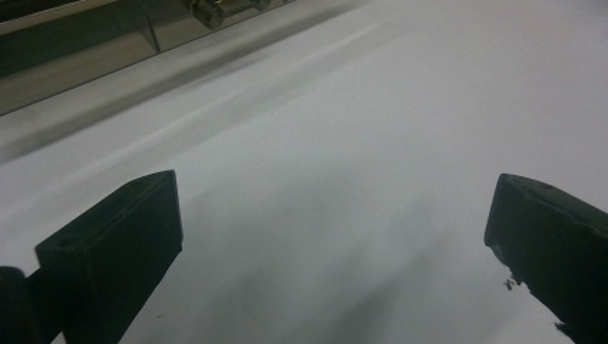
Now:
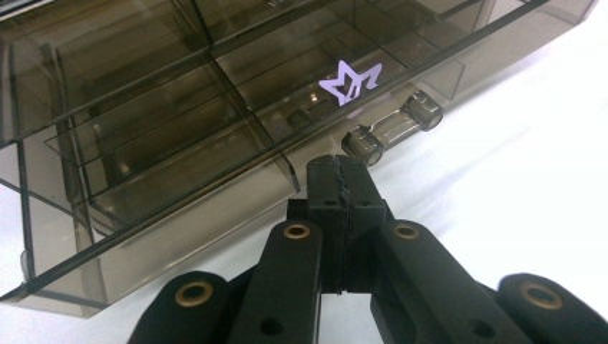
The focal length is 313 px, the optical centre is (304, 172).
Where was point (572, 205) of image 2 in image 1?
[355, 65]
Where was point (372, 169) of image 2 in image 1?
[216, 44]
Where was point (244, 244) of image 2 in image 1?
[98, 90]
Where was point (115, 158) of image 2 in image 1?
out of view
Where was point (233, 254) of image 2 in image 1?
[86, 97]
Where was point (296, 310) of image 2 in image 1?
on the gripper
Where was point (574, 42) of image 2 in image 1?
out of view
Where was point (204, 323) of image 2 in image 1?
on the gripper
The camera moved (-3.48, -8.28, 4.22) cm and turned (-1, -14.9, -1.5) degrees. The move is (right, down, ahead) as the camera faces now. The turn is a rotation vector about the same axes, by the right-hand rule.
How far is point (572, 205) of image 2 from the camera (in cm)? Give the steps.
In image 1: (355, 65)
Lens distortion: small
With the camera's turn undone = (355, 65) rotated by (1, 14.9, 1.5) degrees = (448, 52)
Shift in y = 52 - 205 = -153 px
Pixels from centre = 52 - 172 = -120 px
Depth = (focal length × move down - pixels from centre × move ahead) / shift = (313 × (-8.28) - (-120) × 4.22) / (-153) = (-2591.64 - (-506.4)) / (-153) = -2085.24 / (-153) = 13.6 cm
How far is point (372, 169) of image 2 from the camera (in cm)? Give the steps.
In image 1: (216, 44)
Lens distortion: small
With the camera's turn undone = (216, 44) rotated by (1, 14.9, 1.5) degrees = (303, 41)
Shift in y = 41 - 169 = -128 px
Pixels from centre = 41 - 172 = -131 px
Depth = (focal length × move down - pixels from centre × move ahead) / shift = (313 × (-8.28) - (-131) × 4.22) / (-128) = (-2591.64 - (-552.82)) / (-128) = -2038.82 / (-128) = 15.9 cm
